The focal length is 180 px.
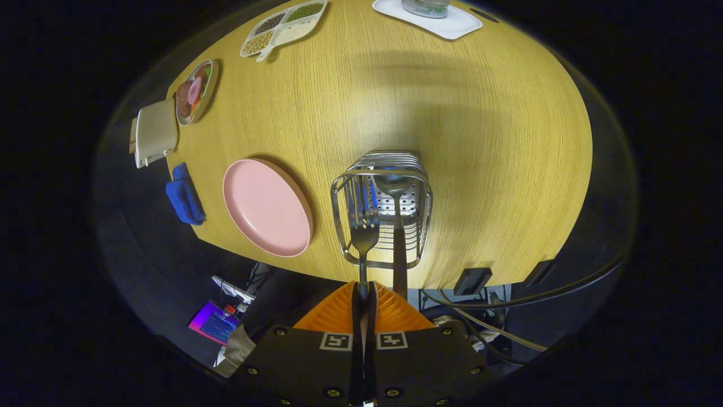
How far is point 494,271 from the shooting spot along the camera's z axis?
25.2 cm

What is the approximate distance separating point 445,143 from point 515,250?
23.1cm

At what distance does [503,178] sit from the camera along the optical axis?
0.613 feet

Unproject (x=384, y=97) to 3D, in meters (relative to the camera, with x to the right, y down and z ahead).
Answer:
(0.023, -0.153, 0.178)

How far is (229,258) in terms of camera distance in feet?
3.076

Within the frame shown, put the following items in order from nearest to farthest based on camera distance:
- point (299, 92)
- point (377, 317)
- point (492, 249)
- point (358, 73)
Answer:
point (377, 317), point (358, 73), point (299, 92), point (492, 249)

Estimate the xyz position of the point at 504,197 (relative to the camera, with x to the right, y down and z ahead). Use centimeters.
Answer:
(18.7, -2.1, 19.8)

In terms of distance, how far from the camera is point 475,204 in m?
0.214

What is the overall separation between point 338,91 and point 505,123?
0.697ft

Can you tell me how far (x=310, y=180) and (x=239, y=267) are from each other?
117.2cm

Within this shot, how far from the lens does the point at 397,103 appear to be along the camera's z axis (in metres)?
0.179

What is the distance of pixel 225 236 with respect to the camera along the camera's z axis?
1.349 feet

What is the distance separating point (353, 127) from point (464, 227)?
0.212 m

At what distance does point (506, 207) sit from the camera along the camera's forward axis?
0.202 metres

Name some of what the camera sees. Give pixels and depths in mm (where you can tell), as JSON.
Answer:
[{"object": "wooden table", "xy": [480, 141], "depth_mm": 175}, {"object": "fork", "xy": [364, 240]}, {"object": "spoon", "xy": [395, 191], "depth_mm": 187}, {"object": "pink plate", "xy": [266, 206], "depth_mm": 300}, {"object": "wire cutlery holder", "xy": [382, 209]}]

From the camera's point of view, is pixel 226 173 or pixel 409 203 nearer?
pixel 409 203

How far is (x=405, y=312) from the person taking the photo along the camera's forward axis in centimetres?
9.0
